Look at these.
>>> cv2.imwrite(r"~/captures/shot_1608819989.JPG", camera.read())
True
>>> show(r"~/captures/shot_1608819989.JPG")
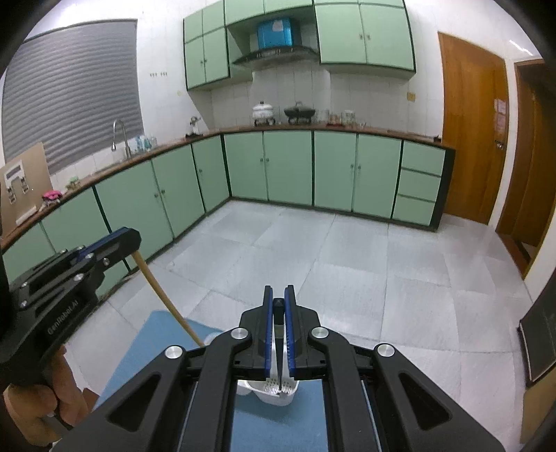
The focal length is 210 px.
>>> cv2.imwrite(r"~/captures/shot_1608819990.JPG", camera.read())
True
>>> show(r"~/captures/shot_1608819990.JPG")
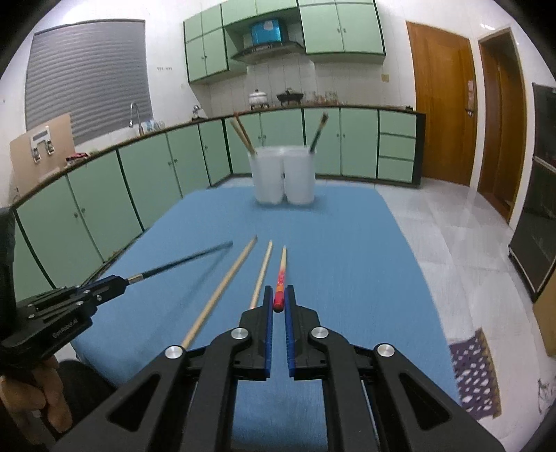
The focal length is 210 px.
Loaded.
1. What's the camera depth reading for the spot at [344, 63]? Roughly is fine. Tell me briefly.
Roughly 1.8 meters.
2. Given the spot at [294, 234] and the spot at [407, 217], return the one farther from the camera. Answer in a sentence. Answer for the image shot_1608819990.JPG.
The farther one is the spot at [407, 217].
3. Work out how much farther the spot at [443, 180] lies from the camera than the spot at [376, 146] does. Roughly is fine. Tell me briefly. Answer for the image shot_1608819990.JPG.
0.3 meters, approximately.
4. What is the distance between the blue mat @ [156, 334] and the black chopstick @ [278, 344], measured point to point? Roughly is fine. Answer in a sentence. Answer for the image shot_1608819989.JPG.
I'd say 0.5 meters.
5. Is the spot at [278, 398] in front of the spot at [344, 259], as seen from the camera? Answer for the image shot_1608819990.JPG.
yes
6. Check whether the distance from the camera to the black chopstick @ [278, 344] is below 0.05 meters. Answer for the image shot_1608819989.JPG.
no
